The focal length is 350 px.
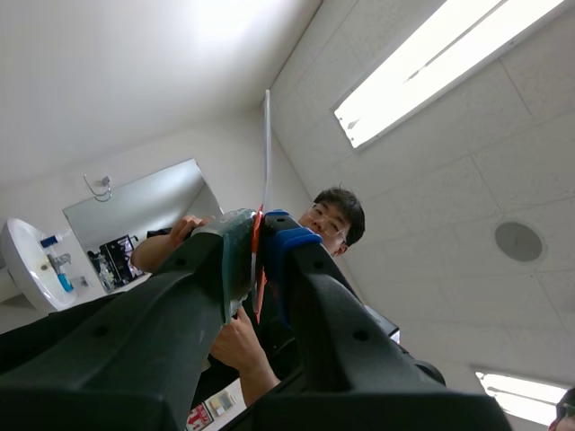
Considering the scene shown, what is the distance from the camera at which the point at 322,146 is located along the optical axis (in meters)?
2.348

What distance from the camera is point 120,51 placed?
4.800 feet

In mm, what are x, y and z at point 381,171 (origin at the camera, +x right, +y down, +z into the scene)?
(491, -231, 1962)

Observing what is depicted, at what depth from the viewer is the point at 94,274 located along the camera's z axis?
231.2cm

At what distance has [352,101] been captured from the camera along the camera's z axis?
1.876m

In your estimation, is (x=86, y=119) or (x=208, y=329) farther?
(x=86, y=119)

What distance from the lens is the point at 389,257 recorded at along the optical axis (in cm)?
224.8

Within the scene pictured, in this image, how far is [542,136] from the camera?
3.889ft

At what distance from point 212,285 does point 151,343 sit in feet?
0.092

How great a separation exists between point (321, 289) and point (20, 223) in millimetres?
2461

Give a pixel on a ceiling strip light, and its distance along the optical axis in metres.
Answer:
(431,67), 1.397 metres

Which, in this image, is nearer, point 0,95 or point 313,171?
point 0,95

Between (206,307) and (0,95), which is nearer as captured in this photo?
(206,307)

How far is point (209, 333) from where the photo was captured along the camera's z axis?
3.62 inches

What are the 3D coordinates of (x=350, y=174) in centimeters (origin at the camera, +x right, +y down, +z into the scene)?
(36.1, -24.2, 220.8)

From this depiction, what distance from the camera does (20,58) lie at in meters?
1.254

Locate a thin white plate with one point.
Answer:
(267, 145)

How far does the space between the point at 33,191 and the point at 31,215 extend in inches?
5.90

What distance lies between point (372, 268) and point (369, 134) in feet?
3.342
